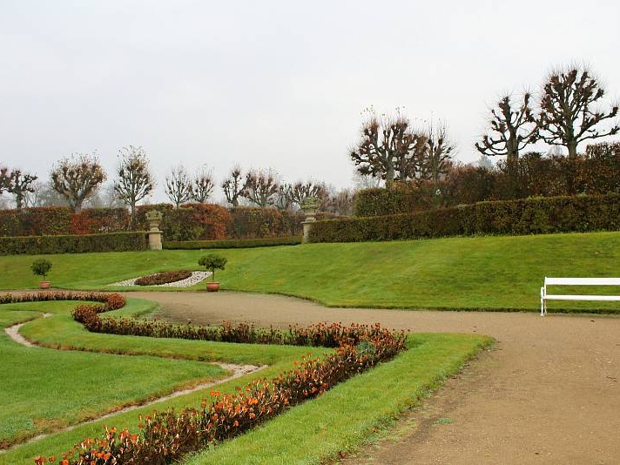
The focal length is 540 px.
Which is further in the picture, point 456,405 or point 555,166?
point 555,166

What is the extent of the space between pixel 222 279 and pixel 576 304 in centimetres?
1875

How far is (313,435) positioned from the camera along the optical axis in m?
5.09

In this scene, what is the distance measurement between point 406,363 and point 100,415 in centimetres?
433

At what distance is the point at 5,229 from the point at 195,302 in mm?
34969

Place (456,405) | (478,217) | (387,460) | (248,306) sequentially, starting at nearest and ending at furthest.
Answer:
(387,460)
(456,405)
(248,306)
(478,217)

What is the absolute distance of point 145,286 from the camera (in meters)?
29.4

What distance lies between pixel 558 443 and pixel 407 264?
17450 mm

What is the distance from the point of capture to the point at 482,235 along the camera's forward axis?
2461cm

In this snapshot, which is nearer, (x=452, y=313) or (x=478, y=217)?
(x=452, y=313)

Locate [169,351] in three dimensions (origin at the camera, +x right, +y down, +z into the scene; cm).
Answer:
(-270, 229, 1039)

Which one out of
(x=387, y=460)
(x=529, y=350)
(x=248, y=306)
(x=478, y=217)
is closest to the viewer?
(x=387, y=460)

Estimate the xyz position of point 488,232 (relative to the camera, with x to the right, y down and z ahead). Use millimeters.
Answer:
(8157, -18, 24555)

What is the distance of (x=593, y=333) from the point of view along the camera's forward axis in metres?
10.6

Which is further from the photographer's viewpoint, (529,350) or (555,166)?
(555,166)

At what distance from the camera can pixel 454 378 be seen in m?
7.51

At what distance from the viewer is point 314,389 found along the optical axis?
6.64 meters

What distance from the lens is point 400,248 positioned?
26.0 m

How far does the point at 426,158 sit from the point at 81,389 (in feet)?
117

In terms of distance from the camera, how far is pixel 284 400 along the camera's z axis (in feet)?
20.2

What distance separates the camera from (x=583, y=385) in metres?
6.84

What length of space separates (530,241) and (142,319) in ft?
46.6

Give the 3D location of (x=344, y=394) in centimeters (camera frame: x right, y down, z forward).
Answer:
(42, 197, 656)
